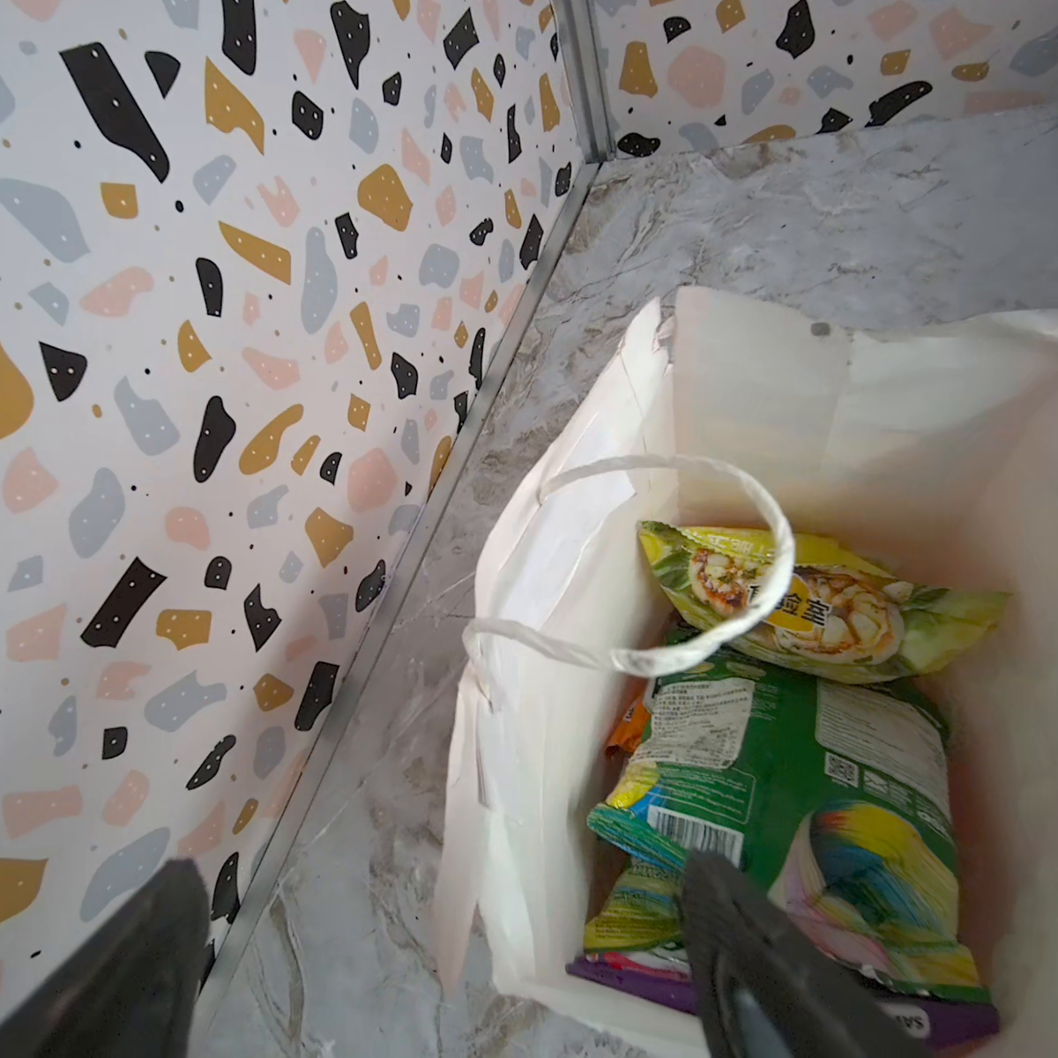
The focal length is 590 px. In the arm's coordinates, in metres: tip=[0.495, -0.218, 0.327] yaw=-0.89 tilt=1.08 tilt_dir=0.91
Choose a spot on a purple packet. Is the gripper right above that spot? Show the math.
Purple packet: at (637, 979)
Where the gripper would land: (660, 930)
Error right in the picture ≈ 0.028 m (as if seen from straight overhead; perspective puts the point's pixel left of the landing spot)
Error up in the picture ≈ -0.011 m
Picture right, in the arm's axes = (cos(yaw), sin(yaw)) = (cos(-0.89), sin(-0.89)) = (0.629, -0.777)
Picture up, in the arm's axes = (-sin(yaw), cos(yaw)) = (0.777, 0.629)
Move = error right · picture right + error up · picture up = 0.028 · (0.629, -0.777) + (-0.011) · (0.777, 0.629) = (0.009, -0.029) m
Target = tip + move = (0.495, -0.218) + (0.009, -0.029) = (0.504, -0.247) m
Length of the move = √(0.009² + (-0.029)²) = 0.030 m
Lined up (within 0.02 m)? 0.030 ≥ 0.02, so no
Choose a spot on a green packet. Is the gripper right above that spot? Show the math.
Green packet: at (800, 778)
Where the gripper would land: (660, 930)
Error right in the picture ≈ 0.077 m
Error up in the picture ≈ 0.046 m
Picture right, in the arm's axes = (cos(yaw), sin(yaw)) = (cos(-0.89), sin(-0.89)) = (0.629, -0.777)
Picture up, in the arm's axes = (-sin(yaw), cos(yaw)) = (0.777, 0.629)
Move = error right · picture right + error up · picture up = 0.077 · (0.629, -0.777) + 0.046 · (0.777, 0.629) = (0.084, -0.031) m
Target = tip + move = (0.495, -0.218) + (0.084, -0.031) = (0.579, -0.249) m
Length of the move = √(0.084² + (-0.031)²) = 0.090 m
Lined up (within 0.02 m)? 0.090 ≥ 0.02, so no
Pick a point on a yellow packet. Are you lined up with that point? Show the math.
Yellow packet: at (827, 605)
Where the gripper would land: (660, 930)
Error right in the picture ≈ 0.103 m
Error up in the picture ≈ 0.105 m
Picture right, in the arm's axes = (cos(yaw), sin(yaw)) = (cos(-0.89), sin(-0.89)) = (0.629, -0.777)
Picture up, in the arm's axes = (-sin(yaw), cos(yaw)) = (0.777, 0.629)
Move = error right · picture right + error up · picture up = 0.103 · (0.629, -0.777) + 0.105 · (0.777, 0.629) = (0.146, -0.014) m
Target = tip + move = (0.495, -0.218) + (0.146, -0.014) = (0.641, -0.232) m
Length of the move = √(0.146² + (-0.014)²) = 0.147 m
Lined up (within 0.02 m)? 0.147 ≥ 0.02, so no
